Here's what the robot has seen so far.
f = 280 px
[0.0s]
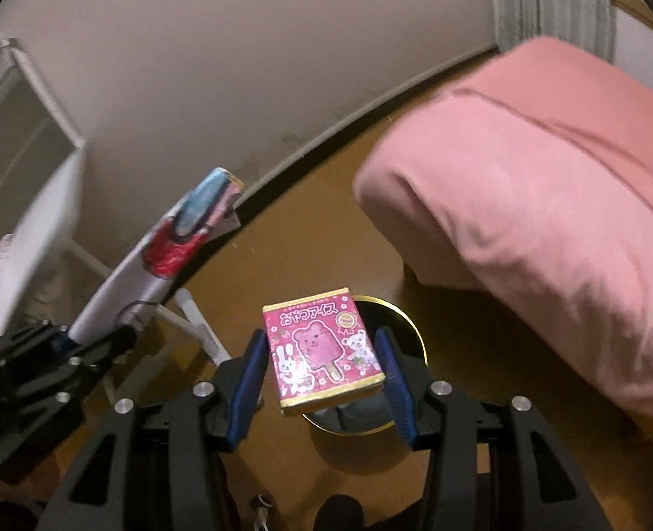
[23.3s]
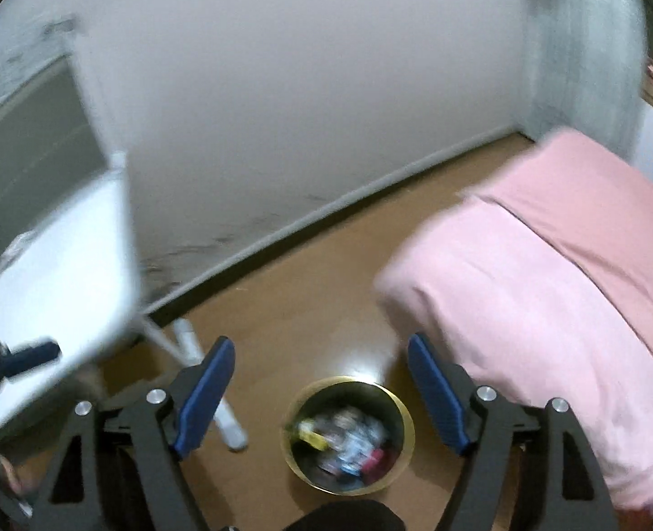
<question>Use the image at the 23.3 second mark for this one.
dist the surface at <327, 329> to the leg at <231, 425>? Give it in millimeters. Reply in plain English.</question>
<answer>Around 405 mm, point to point.</answer>
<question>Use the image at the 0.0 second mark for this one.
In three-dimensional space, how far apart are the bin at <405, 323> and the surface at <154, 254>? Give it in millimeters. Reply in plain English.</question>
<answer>Best guess: 380 mm.</answer>
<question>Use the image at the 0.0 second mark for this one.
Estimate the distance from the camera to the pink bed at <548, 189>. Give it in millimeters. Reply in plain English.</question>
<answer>Around 288 mm.</answer>
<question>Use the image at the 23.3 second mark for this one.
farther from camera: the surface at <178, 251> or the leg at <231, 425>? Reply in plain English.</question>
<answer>The surface at <178, 251>, it's more distant.</answer>
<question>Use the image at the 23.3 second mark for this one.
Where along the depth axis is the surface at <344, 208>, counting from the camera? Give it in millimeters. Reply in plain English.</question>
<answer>That's 1112 mm.</answer>
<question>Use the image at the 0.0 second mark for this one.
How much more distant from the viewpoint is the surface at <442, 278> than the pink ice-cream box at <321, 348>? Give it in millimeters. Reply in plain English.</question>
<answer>The surface at <442, 278> is 309 mm farther back.</answer>
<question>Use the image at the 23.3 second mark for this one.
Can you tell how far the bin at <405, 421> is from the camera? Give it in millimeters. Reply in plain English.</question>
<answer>I'd say 433 mm.</answer>
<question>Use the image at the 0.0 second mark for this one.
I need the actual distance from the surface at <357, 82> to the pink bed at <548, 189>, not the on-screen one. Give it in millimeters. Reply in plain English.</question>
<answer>Around 927 mm, point to point.</answer>
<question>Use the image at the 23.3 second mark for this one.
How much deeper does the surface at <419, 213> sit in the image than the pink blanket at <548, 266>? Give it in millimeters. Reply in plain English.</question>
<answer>The surface at <419, 213> sits 746 mm further back.</answer>
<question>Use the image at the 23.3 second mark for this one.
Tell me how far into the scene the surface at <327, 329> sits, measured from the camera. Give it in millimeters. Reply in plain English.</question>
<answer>Depth: 832 mm.</answer>
